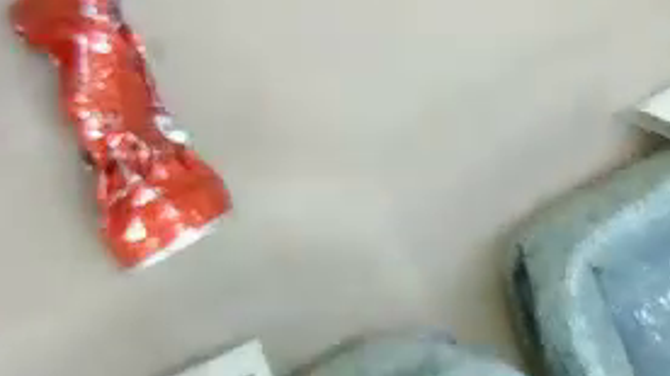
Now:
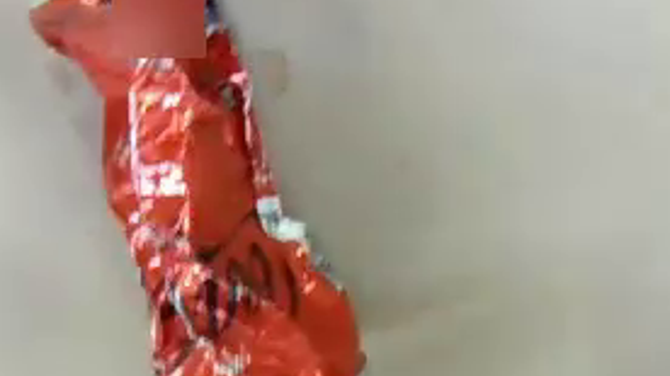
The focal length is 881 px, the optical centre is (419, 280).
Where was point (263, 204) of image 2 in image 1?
[160, 120]
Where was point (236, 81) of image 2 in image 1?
[138, 50]
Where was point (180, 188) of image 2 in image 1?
[115, 91]
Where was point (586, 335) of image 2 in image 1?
[383, 197]
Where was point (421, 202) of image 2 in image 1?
[260, 119]
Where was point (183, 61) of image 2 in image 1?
[112, 18]
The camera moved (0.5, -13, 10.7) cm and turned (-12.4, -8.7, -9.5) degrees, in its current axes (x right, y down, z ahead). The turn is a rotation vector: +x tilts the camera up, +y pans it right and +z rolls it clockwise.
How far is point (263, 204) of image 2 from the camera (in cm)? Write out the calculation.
Same point in image 1: (160, 120)
Lens distortion: too large to triangulate
Depth by eye: about 21.7 cm
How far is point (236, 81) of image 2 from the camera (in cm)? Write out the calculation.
Same point in image 1: (138, 50)
Lens distortion: too large to triangulate
Depth by eye: about 21.3 cm
